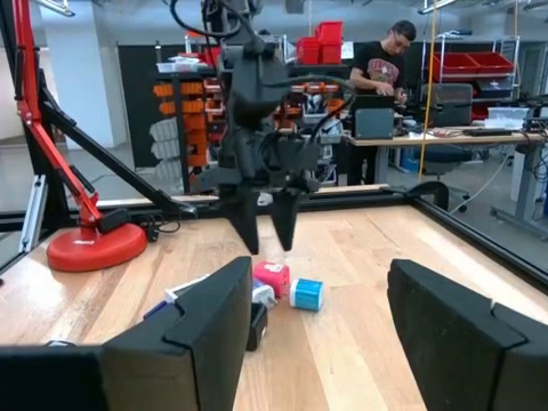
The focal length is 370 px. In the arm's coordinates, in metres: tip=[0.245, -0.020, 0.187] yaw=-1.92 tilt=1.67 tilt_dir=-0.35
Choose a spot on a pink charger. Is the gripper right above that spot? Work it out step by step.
Pink charger: at (271, 273)
Going straight down, the gripper lands: below the picture
Offset right in the picture ~ -0.029 m
Offset up in the picture ~ 0.311 m
Picture right, in the arm's axes = (cos(yaw), sin(yaw)) = (cos(-1.92), sin(-1.92)) = (-0.342, -0.940)
Picture up, in the arm's axes = (-sin(yaw), cos(yaw)) = (0.940, -0.342)
Move = offset right * picture right + offset up * picture up = -0.029 * (-0.342, -0.940) + 0.311 * (0.940, -0.342) = (0.302, -0.079) m
New position = tip + move = (0.245, -0.020) + (0.302, -0.079) = (0.547, -0.099) m
Distance to move = sqrt(0.302**2 + (-0.079)**2) = 0.312 m
Lined up (within 0.02 m)? 0.312 >= 0.02, so no
